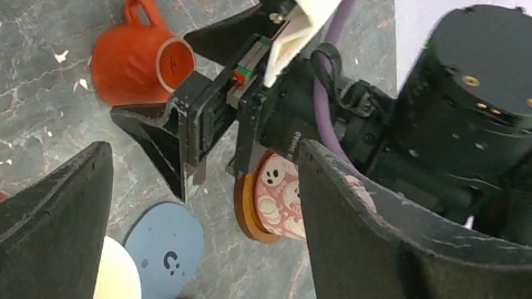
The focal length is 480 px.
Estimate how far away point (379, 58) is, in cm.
72.2
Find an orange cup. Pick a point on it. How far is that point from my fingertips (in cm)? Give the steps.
Where the fingertips would meet: at (203, 150), depth ≈ 14.9 cm
Orange cup: at (141, 58), depth ≈ 32.0 cm
Ahead = object depth - fingertip depth = 32.0 - 14.9 = 17.1 cm
Right of the fingertips ≈ -4.3 cm
Down from the fingertips ≈ -4.0 cm
Total distance = sqrt(ahead^2 + right^2 + down^2) = sqrt(17.1^2 + (-4.3)^2 + (-4.0)^2) = 18.1 cm
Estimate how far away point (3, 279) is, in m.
0.070
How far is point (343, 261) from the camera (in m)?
0.098
